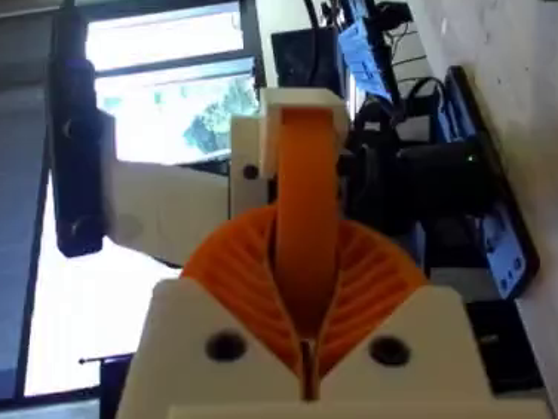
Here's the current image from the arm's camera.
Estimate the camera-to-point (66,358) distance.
Roughly 2.23m
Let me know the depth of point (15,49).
Roughly 3.00m
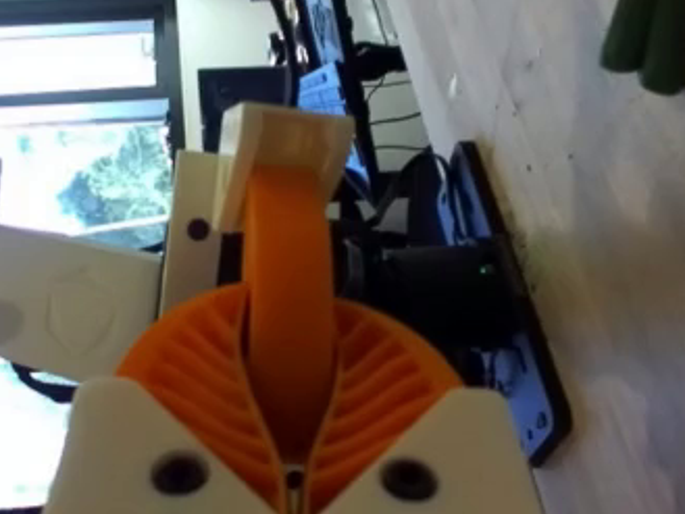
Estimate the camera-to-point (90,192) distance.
Roughly 2.70m
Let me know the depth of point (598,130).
Roughly 0.35m
